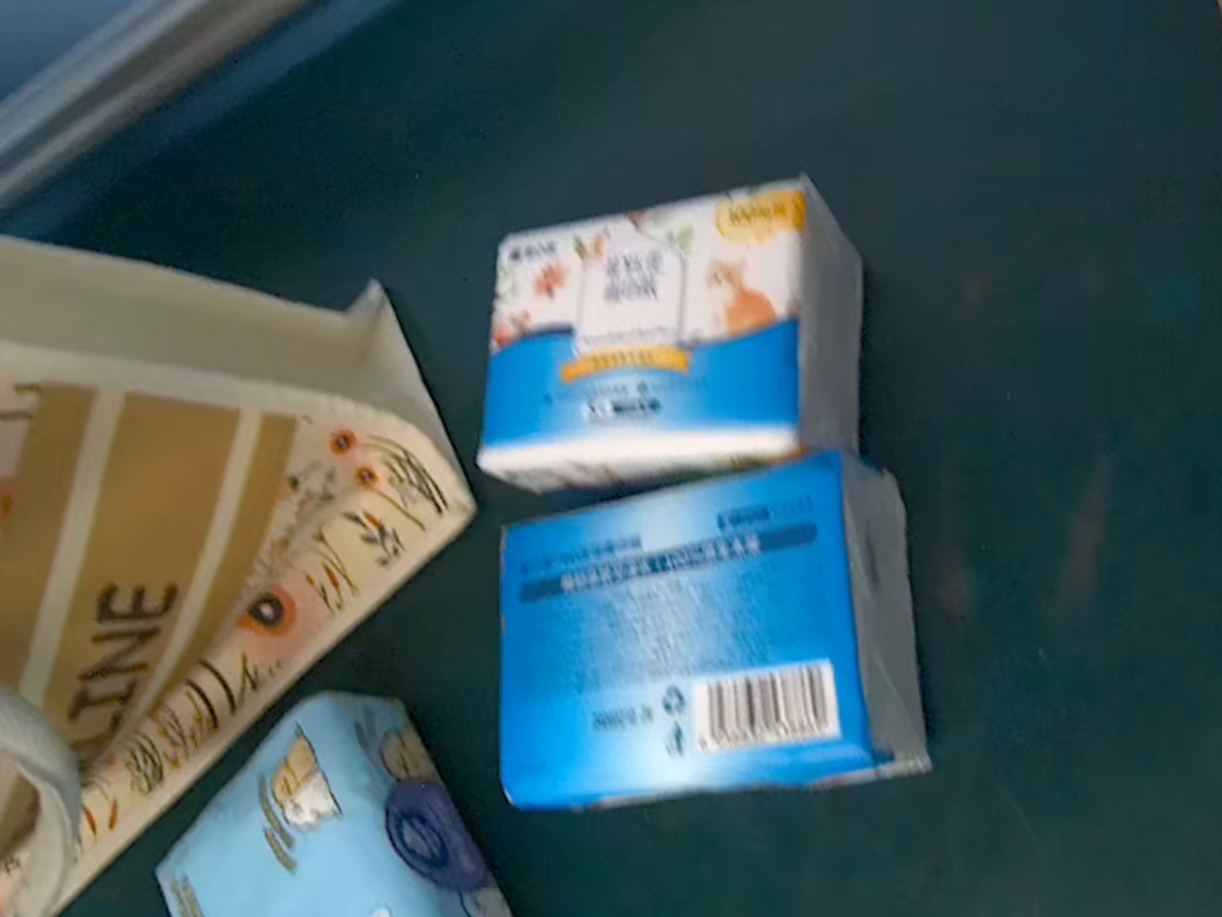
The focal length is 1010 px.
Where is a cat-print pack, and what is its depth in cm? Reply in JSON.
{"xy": [675, 323], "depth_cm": 36.1}
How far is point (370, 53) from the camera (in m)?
0.569
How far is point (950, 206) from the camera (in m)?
0.397
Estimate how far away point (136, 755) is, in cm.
49.4
